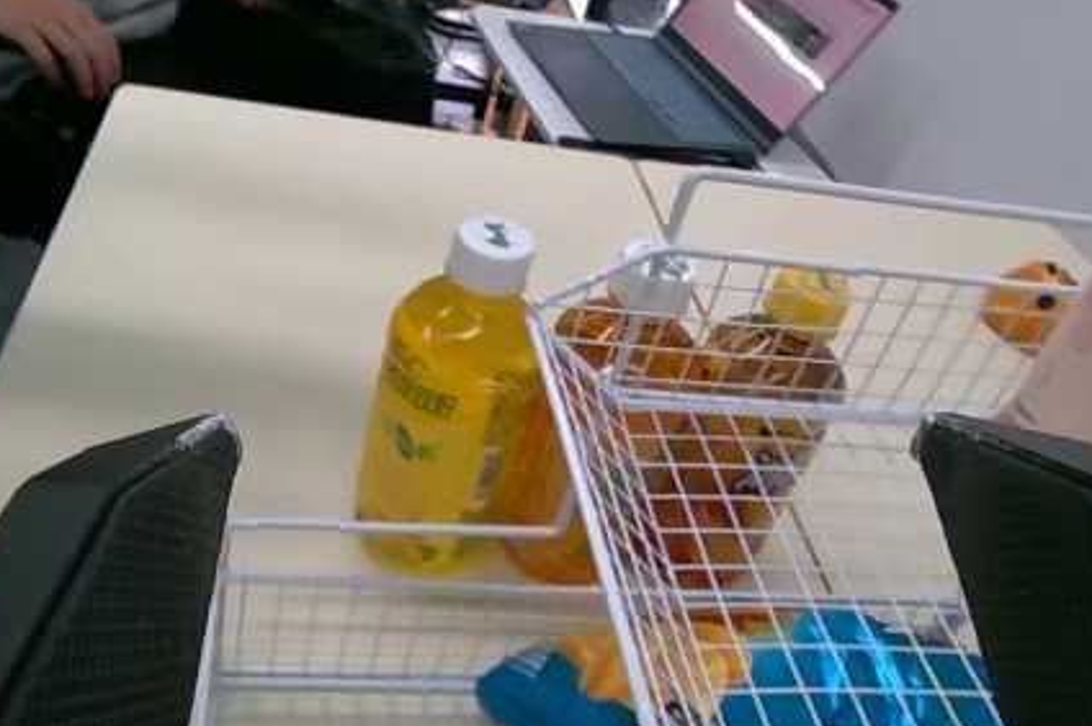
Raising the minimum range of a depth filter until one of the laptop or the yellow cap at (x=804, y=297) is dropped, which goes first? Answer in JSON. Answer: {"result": "the yellow cap"}
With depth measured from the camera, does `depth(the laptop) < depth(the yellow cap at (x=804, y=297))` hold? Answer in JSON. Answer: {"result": "no"}
